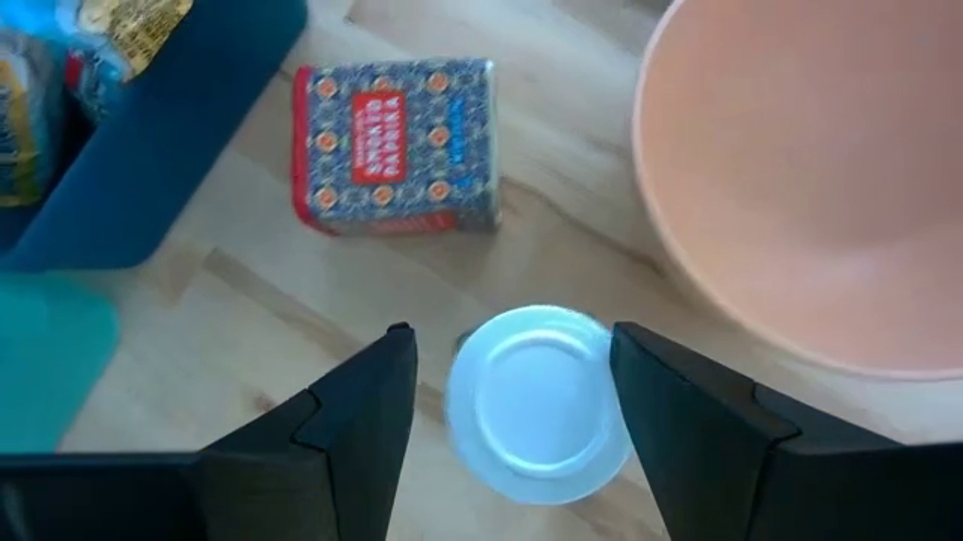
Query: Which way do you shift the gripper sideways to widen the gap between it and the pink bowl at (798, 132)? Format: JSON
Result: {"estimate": "left"}
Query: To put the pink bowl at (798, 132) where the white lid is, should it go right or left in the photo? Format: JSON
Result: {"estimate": "left"}
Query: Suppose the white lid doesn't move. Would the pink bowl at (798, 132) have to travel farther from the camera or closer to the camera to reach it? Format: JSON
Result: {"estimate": "closer"}
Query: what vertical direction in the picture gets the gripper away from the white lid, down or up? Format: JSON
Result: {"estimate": "up"}
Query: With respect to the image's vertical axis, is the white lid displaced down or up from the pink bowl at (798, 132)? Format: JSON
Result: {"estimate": "down"}
